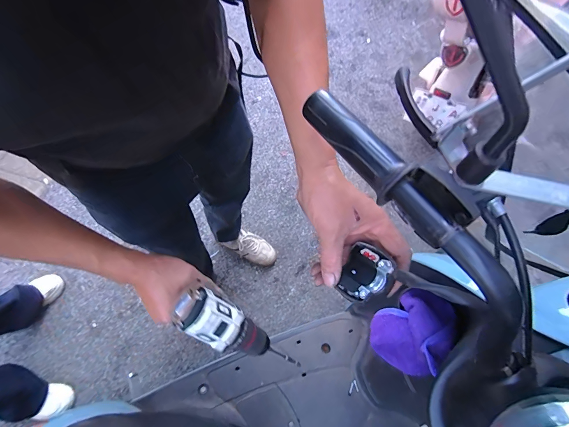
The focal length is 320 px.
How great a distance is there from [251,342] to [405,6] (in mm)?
2252

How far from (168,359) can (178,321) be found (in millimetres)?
890

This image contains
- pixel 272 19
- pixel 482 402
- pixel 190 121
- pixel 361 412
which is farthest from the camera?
pixel 361 412

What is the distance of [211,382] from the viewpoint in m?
0.80

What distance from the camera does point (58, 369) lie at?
1103 millimetres

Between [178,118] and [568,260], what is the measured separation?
49.5 cm

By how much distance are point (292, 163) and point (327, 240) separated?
117.4 cm

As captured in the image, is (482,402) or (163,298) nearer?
(482,402)

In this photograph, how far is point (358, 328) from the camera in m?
0.89

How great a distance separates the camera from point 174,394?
2.509ft

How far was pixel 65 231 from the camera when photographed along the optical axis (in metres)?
0.39

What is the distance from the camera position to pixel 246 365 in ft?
2.73

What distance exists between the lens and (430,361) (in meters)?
0.44

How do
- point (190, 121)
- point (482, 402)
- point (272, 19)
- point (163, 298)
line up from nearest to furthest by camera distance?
point (482, 402)
point (272, 19)
point (190, 121)
point (163, 298)

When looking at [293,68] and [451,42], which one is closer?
[293,68]

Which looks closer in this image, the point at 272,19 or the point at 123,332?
the point at 272,19

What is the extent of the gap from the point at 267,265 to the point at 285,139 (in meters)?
0.62

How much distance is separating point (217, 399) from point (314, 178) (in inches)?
27.51

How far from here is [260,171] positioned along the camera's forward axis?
1.46 meters

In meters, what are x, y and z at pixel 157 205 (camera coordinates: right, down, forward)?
(-0.256, -0.015, 0.641)

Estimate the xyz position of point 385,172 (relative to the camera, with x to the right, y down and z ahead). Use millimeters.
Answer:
(80, -33, 257)

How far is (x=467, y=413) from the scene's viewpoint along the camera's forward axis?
1.007 ft

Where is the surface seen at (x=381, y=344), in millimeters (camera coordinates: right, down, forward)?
(152, 205, 509)
